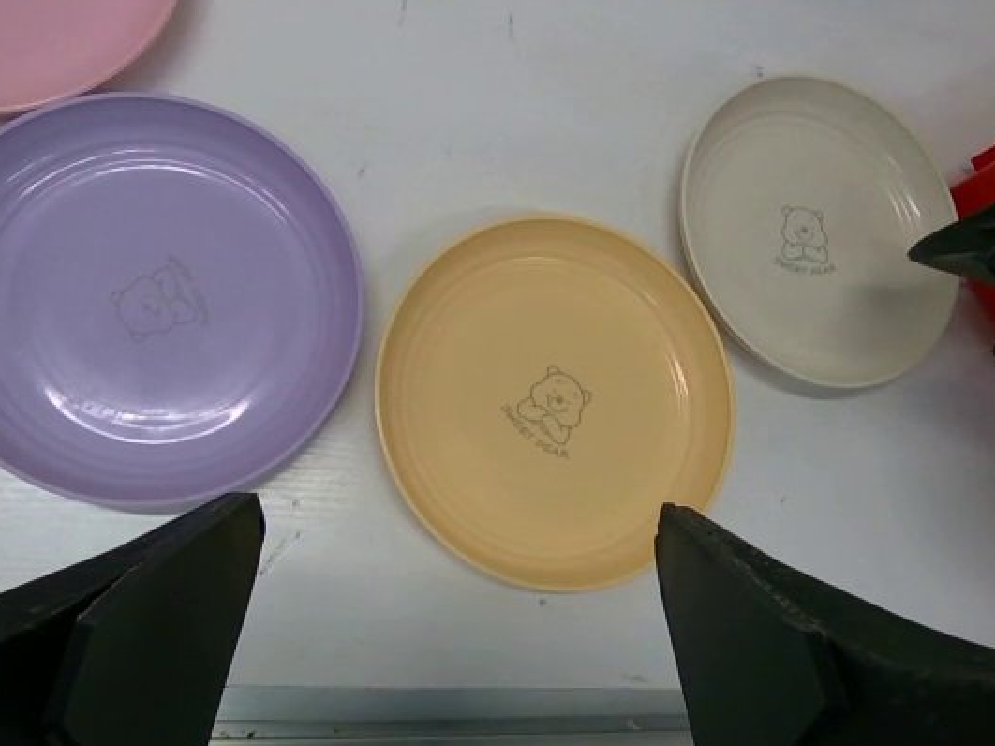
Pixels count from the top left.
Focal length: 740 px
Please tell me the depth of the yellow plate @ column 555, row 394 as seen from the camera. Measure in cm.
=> 40.4 cm
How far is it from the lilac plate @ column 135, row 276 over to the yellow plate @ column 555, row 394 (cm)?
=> 22.1 cm
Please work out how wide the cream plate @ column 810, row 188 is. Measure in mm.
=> 198 mm
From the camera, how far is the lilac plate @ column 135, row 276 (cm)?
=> 35.6 cm
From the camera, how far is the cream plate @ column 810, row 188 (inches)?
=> 18.4 in
